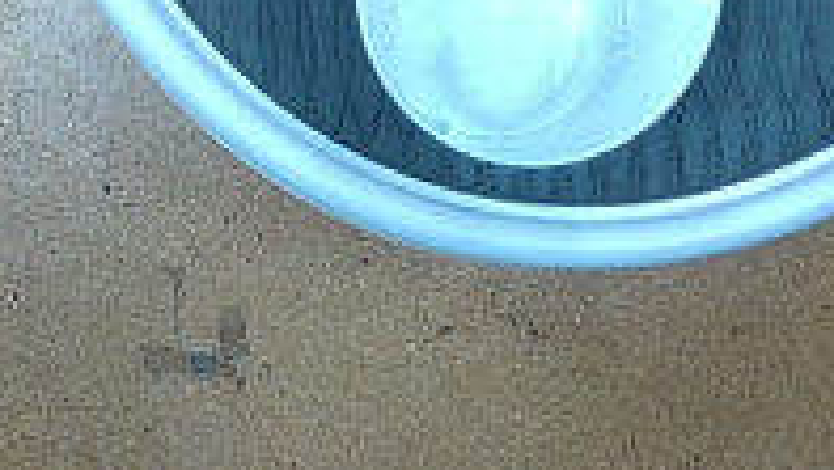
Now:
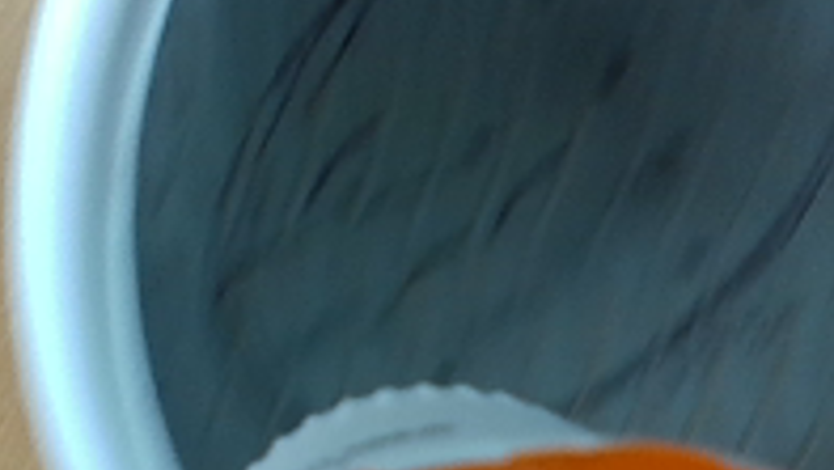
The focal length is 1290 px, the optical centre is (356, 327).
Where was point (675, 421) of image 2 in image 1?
out of view
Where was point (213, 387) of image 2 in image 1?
out of view
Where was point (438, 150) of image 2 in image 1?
out of view
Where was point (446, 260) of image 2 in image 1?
out of view
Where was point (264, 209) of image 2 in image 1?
out of view
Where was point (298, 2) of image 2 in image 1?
out of view
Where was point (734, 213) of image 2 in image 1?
out of view
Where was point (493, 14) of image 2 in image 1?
out of view
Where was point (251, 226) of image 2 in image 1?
out of view
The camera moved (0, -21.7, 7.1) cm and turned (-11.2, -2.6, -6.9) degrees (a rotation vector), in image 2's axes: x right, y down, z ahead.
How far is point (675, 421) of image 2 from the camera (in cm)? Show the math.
Match in image 1: out of view, so can't triangulate
Depth by eye ≈ 21.8 cm
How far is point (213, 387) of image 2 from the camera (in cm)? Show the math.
Match in image 1: out of view, so can't triangulate
Depth by eye ≈ 22.1 cm
